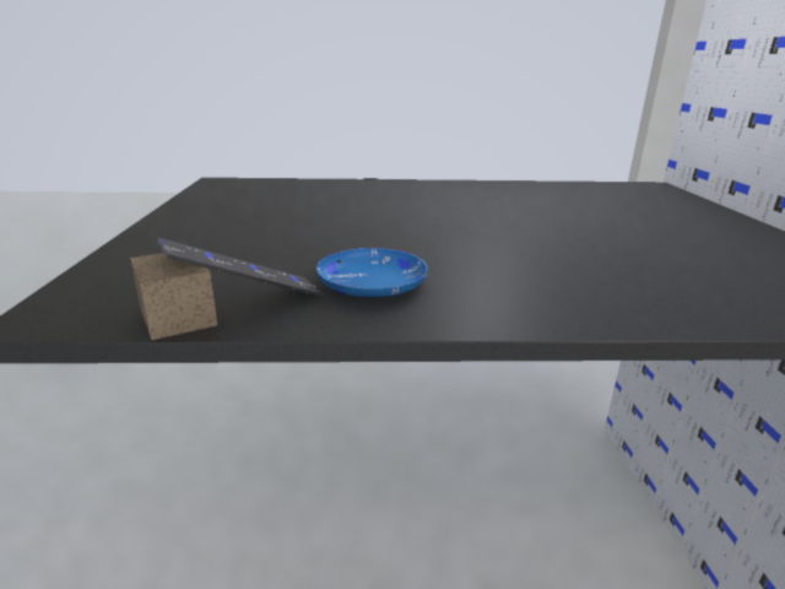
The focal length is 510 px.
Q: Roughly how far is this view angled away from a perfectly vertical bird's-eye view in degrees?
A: 65
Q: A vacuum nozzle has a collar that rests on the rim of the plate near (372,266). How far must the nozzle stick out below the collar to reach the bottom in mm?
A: 20
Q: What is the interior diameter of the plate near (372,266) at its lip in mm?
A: 169
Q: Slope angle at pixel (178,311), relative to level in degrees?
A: 90
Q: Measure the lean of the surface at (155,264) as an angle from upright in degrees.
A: 90
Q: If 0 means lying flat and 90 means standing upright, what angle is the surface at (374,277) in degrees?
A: 0
